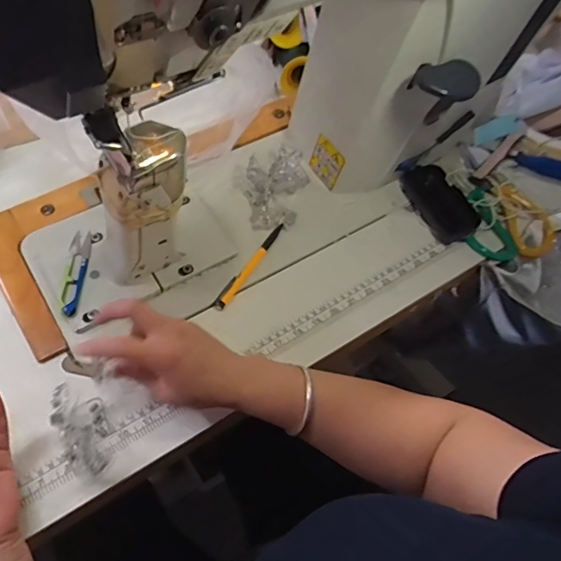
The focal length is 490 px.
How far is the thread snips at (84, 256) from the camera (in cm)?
54.2
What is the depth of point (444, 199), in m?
0.616
